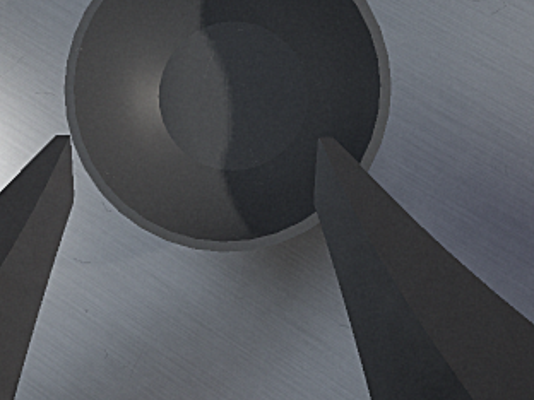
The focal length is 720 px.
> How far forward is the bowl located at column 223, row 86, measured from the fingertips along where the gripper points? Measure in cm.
Counting only the direction the gripper points, the bowl located at column 223, row 86 is ahead of the jaw tips by 9.4 centimeters.
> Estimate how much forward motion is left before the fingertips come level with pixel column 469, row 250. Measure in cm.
The along-axis distance from the fingertips to pixel column 469, row 250 works out to 6.6 centimeters.
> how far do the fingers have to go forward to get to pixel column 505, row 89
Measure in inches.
The fingertips would draw level with pixel column 505, row 89 after a forward move of 3.4 inches.
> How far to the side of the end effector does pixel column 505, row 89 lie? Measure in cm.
Centering the tool tip on pixel column 505, row 89 calls for a sideways translation of 10.2 centimeters to the right.
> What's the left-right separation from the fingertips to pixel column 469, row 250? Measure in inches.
The off-center distance of pixel column 469, row 250 from the gripper centerline is 3.6 inches to the right.
